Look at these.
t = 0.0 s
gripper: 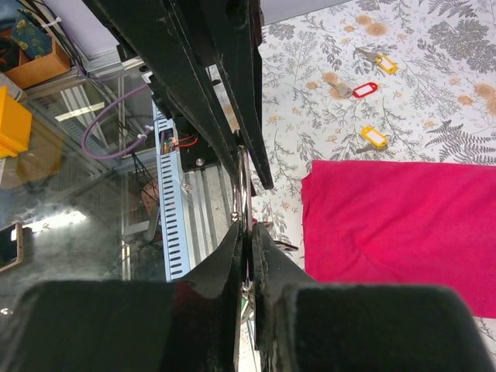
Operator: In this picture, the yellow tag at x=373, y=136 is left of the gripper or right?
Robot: right
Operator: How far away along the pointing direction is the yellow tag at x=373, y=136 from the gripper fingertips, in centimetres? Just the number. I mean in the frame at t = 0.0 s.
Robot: 31.5
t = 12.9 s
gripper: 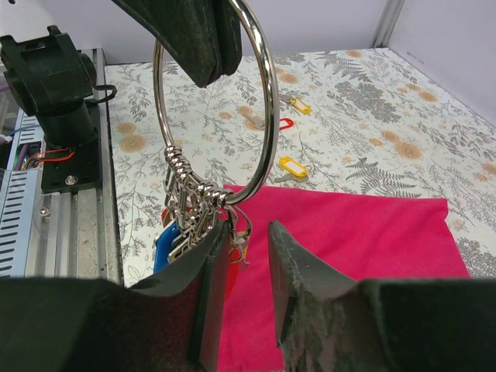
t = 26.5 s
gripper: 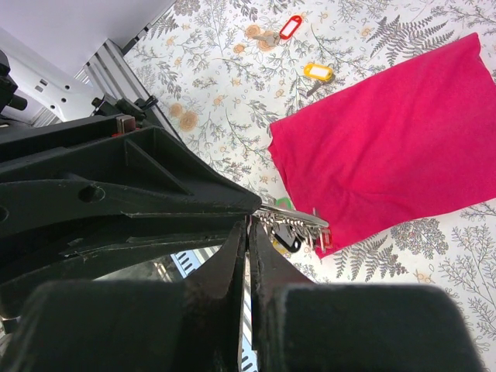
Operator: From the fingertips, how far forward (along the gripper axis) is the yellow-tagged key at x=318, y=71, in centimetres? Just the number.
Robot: 37.4
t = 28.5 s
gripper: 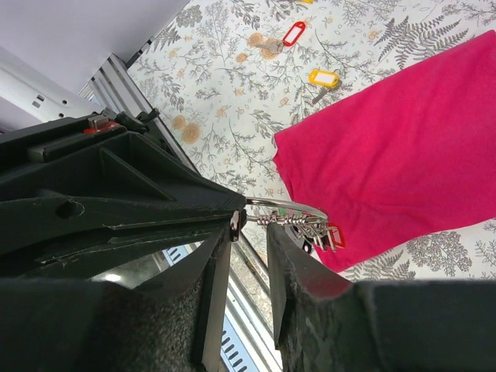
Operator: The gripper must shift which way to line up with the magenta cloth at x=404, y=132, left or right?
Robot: right
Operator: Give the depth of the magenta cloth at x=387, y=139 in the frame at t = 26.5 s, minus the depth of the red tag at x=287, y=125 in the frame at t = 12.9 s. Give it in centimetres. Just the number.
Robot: -11.1
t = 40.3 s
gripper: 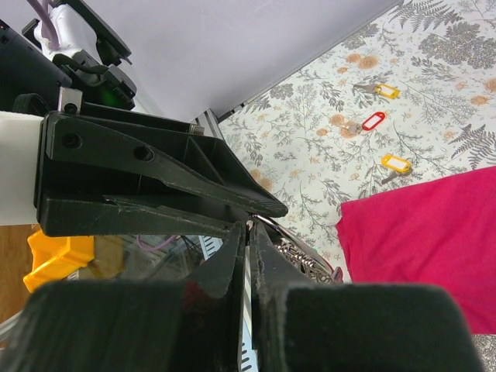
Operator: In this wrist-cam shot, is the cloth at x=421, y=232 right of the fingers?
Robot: Yes.
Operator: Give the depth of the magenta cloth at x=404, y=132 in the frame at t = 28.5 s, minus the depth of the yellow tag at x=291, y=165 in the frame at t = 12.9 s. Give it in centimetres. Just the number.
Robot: -6.7
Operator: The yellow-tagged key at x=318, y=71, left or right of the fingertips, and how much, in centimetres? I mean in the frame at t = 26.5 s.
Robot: right 10.8
